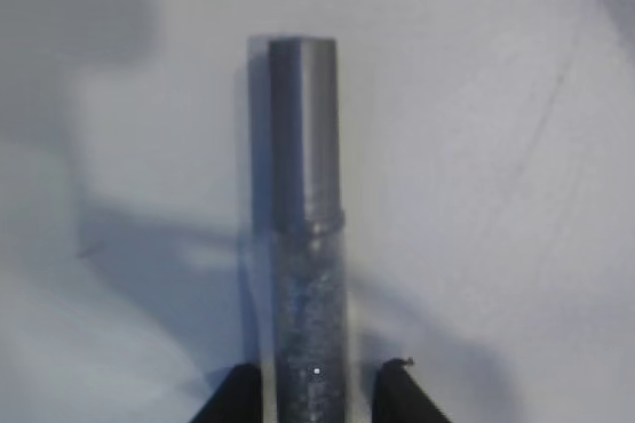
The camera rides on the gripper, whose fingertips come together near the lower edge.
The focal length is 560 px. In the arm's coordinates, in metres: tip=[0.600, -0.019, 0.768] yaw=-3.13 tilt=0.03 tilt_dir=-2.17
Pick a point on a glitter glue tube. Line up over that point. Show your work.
Glitter glue tube: at (309, 280)
Spot straight below the gripper: (319, 404)
Error right in the image ≈ -0.003 m
Error up in the image ≈ 0.030 m
Image right, in the arm's axes = (cos(yaw), sin(yaw)) = (cos(-3.13), sin(-3.13)) = (-1.000, -0.012)
Image up, in the arm's axes = (-sin(yaw), cos(yaw)) = (0.012, -1.000)
Move = error right · image right + error up · image up = -0.003 · (-1.000, -0.012) + 0.030 · (0.012, -1.000) = (0.003, -0.030) m
Goal = tip + move = (0.600, -0.019) + (0.003, -0.030) = (0.603, -0.049) m
Distance to move = √(0.003² + (-0.030)²) = 0.030 m
Lined up before the move (within 0.02 m)? 0.030 ≥ 0.02, so no
